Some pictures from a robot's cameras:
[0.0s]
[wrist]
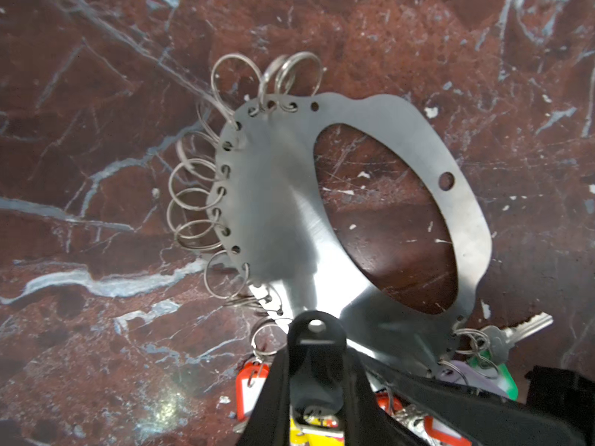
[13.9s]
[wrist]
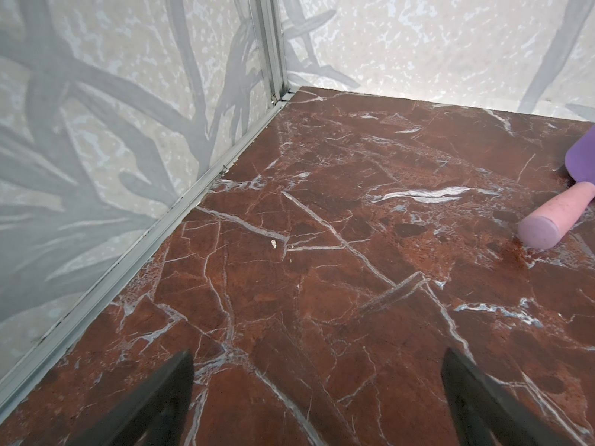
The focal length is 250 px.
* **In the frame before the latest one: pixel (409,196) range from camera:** 12.7cm
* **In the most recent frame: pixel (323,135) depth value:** 32.5cm
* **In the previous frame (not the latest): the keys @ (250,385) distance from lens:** 15.2cm
